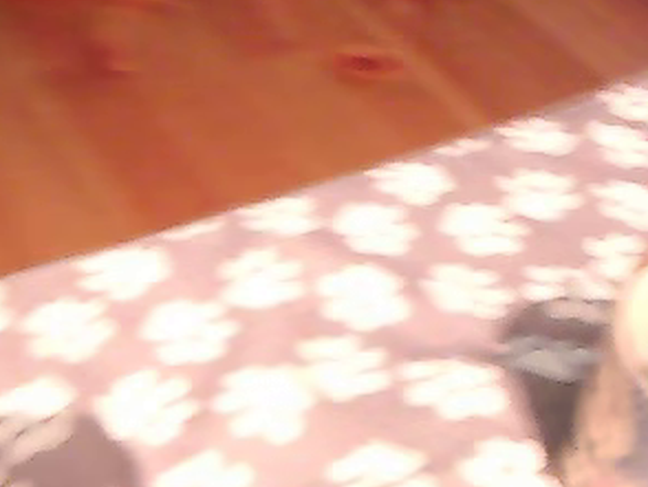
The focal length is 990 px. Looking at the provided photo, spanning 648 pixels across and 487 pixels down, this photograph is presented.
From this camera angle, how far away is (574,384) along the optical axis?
0.38 meters

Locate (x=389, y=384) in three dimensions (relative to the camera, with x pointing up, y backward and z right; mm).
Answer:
(-53, -372, 24)

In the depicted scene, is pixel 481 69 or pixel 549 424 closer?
pixel 549 424

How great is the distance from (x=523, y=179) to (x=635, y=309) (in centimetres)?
17.1

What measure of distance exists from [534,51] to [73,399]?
33.7 cm

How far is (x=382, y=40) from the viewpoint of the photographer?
0.56 metres

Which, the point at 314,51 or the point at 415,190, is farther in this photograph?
the point at 314,51

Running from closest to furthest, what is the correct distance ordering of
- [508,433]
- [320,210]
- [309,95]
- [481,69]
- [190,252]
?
[508,433] < [190,252] < [320,210] < [309,95] < [481,69]

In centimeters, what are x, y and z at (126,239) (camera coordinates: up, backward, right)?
(0.2, -41.4, -8.3)

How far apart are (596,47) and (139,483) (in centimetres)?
37.3

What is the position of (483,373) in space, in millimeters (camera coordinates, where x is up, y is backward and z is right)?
(-49, -378, 59)

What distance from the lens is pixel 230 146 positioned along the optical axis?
0.47 meters

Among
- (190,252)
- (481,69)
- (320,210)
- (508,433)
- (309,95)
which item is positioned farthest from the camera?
(481,69)

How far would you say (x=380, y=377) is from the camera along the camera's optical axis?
375mm

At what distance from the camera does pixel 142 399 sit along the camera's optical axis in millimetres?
350

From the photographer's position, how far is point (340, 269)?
1.361 feet

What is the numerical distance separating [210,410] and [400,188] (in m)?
0.16

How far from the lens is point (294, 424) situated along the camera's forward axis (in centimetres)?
35.2

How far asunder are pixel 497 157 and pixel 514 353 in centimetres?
12.6

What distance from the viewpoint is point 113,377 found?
14.02 inches

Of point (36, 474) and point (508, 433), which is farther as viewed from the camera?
point (508, 433)

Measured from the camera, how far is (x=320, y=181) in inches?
18.13

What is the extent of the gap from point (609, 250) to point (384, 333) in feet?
0.38
